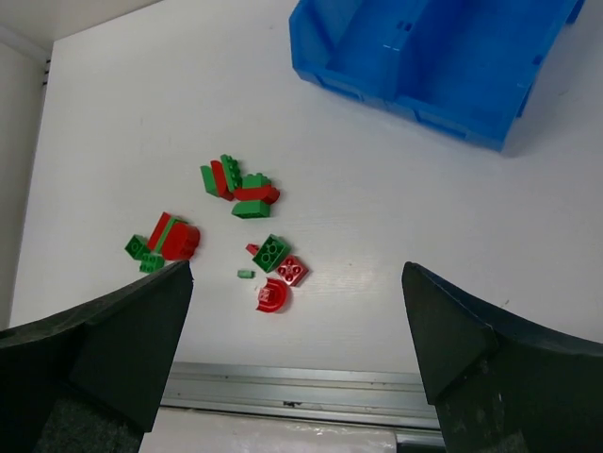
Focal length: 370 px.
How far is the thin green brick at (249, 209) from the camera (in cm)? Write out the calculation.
Physical span ≈ 5.6 cm
Endpoints: (232, 209), (269, 209)
Span in the image = 269 - 232 = 37 px
Depth = focal length · physical span / span in the image = 370 · 5.6 / 37 = 56.0 cm
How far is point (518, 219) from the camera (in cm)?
43.9
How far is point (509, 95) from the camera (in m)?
0.466
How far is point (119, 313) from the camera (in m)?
0.094
